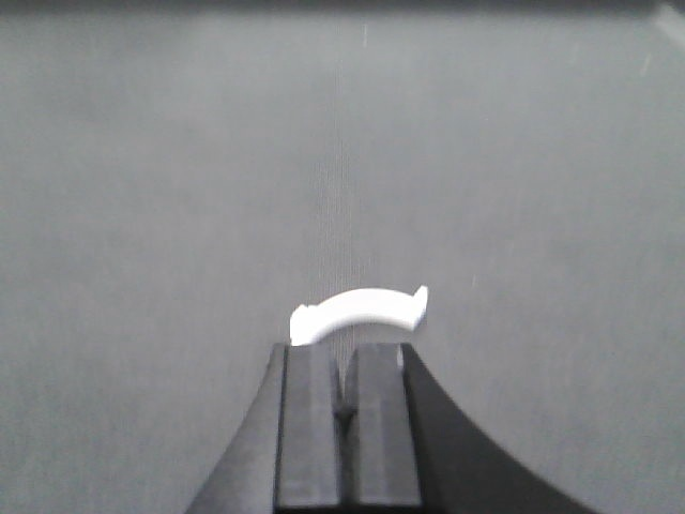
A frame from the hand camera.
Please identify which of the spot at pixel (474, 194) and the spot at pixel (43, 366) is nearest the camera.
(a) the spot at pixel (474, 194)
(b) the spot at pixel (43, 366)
b
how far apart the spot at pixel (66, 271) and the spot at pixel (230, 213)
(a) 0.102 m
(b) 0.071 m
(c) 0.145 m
c
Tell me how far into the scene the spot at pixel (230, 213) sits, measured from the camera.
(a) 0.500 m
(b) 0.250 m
a
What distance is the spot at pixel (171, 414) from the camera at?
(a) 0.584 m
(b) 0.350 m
b
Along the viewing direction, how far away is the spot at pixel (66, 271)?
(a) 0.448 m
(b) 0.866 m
a
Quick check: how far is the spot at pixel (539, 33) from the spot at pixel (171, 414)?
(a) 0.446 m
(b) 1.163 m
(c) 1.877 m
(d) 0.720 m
d
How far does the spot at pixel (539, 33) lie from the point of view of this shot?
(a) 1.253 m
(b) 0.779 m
b
